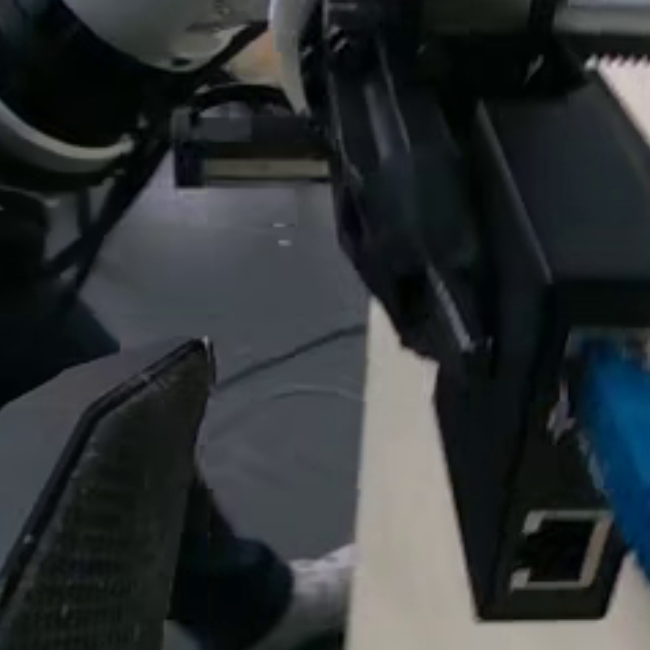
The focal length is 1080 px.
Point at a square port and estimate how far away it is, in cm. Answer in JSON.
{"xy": [563, 544], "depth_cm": 14.1}
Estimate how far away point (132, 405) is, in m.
0.083
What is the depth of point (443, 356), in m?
0.140
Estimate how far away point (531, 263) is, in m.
0.121
